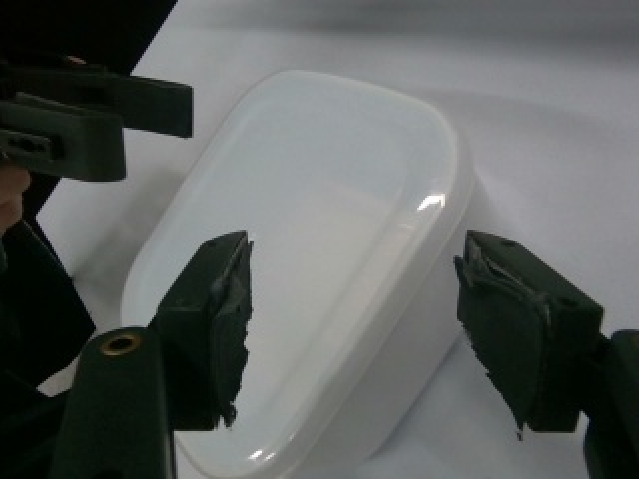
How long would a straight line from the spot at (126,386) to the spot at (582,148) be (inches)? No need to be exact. Around 6 inches.
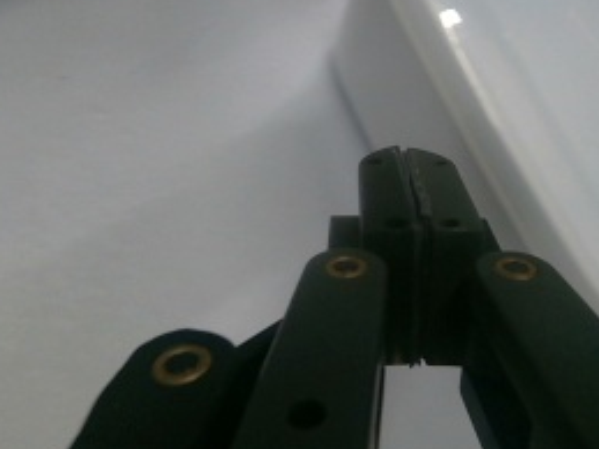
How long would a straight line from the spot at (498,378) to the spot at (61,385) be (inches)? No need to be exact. Around 4 inches.
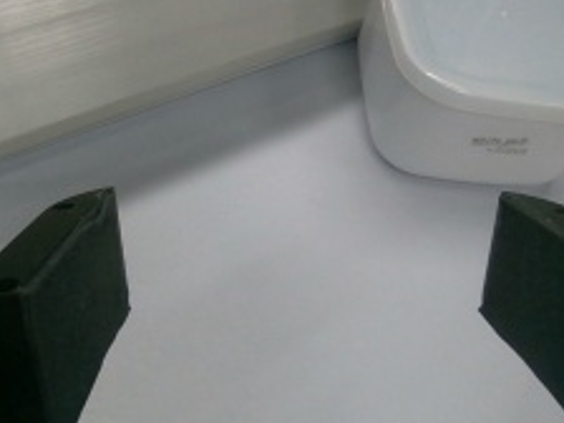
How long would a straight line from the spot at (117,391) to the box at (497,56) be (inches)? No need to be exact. Around 8 inches.
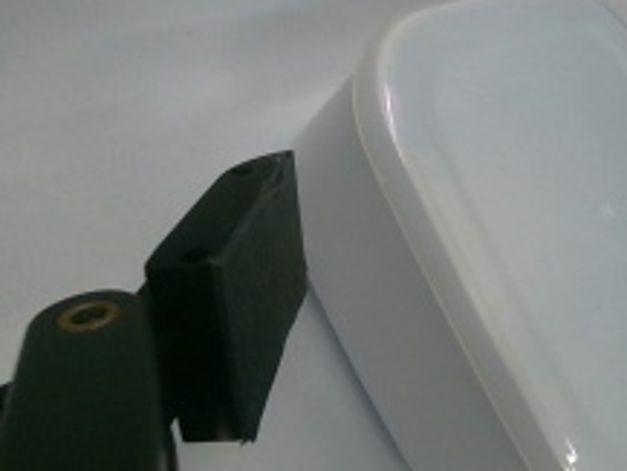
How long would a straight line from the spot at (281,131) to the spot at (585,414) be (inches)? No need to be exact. Around 5 inches.
